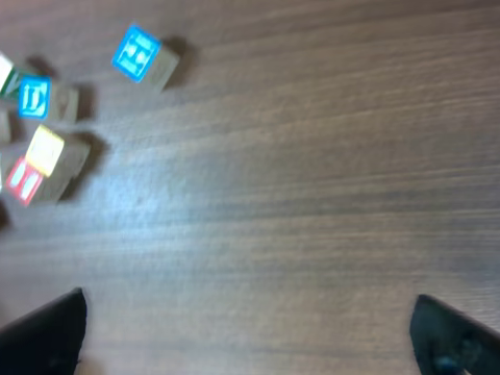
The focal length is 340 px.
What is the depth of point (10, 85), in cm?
27.6
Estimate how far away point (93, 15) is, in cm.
28.3
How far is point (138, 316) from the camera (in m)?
0.28
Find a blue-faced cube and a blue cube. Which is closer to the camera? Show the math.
Blue-faced cube: pixel (35, 84), depth ~ 26.1 cm
Blue cube: pixel (140, 47), depth ~ 23.7 cm
Comparison: 23.7 < 26.1
Answer: blue cube
